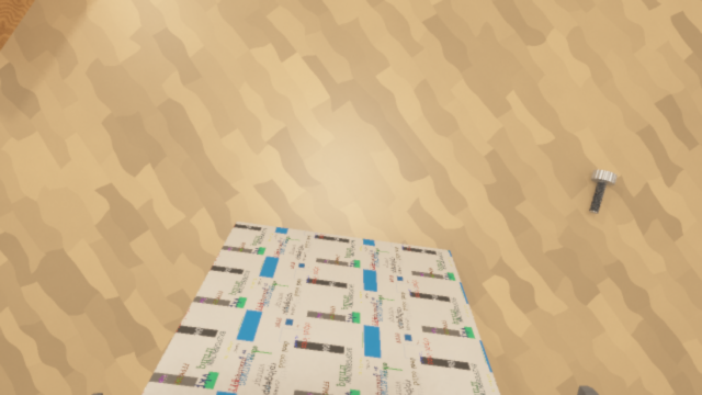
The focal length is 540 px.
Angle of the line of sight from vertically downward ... 5°
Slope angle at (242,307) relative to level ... 64°
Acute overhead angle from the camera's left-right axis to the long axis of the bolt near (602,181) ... 71°
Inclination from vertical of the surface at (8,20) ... 0°
